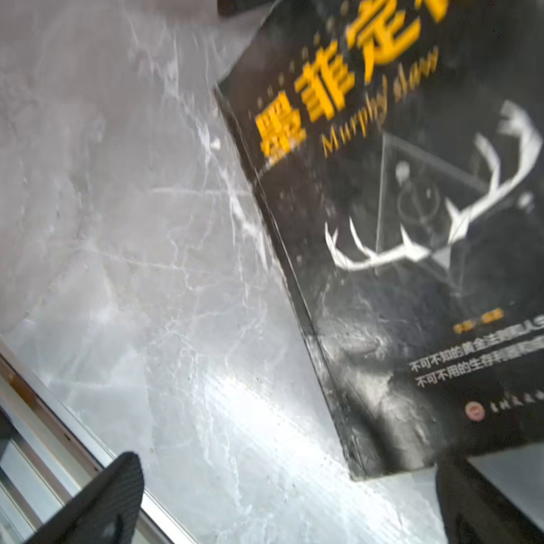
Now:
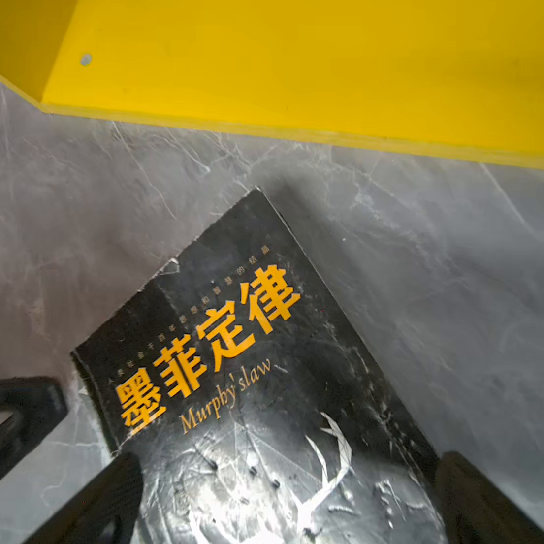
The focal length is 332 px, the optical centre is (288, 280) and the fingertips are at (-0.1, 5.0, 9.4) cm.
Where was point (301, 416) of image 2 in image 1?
[474, 111]
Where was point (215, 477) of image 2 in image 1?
[357, 194]
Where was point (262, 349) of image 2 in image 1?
[428, 40]
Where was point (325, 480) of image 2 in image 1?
[495, 185]
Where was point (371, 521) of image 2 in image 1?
out of view
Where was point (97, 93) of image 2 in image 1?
out of view
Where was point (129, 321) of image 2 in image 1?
[270, 40]
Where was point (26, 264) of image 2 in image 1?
[162, 29]
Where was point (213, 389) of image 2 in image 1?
[360, 100]
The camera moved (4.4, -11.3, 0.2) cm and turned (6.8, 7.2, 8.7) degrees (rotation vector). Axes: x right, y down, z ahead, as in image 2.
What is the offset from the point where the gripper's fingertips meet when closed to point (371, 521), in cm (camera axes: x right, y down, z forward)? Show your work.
Same point in image 1: out of view, so can't triangulate
Estimated depth ≈ 14.1 cm
Right of the camera ≈ 3.5 cm
Down from the camera ≈ 9.6 cm
From the fingertips = (right, down, depth) - fingertips = (3.5, 9.6, 14.1) - (-0.1, 5.0, 9.4) = (3.6, 4.6, 4.7) cm
Is that point where the fingertips would close? no
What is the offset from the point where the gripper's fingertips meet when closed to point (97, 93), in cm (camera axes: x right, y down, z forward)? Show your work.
Same point in image 1: out of view, so can't triangulate
Estimated depth ≈ 23.7 cm
Right of the camera ≈ -13.6 cm
Down from the camera ≈ -12.5 cm
From the fingertips = (right, down, depth) - fingertips = (-13.6, -12.5, 23.7) - (-0.1, 5.0, 9.4) = (-13.5, -17.5, 14.3) cm
Is that point where the fingertips would close? no
